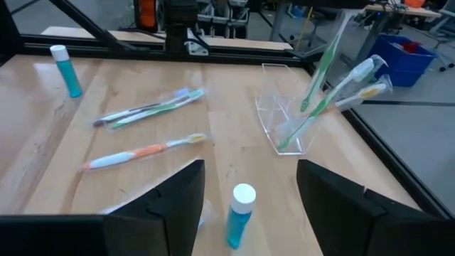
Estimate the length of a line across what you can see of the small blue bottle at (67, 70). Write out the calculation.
True span ≈ 9.4 cm
Opposite edges: (56, 45), (78, 96)
Span in pixels = √((78 - 56)² + (96 - 45)²) = 56 px
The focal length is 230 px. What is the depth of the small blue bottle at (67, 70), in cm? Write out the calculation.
Distance = focal length · true span / span in pixels = 230 · 9.4 / 56 = 38.6 cm
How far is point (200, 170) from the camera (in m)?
0.092
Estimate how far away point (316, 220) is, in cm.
8.8
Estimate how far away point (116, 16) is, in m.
2.858
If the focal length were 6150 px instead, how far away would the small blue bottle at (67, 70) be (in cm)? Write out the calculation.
Distance = focal length · true span / span in pixels = 6150 · 9.4 / 56 = 1032.3 cm
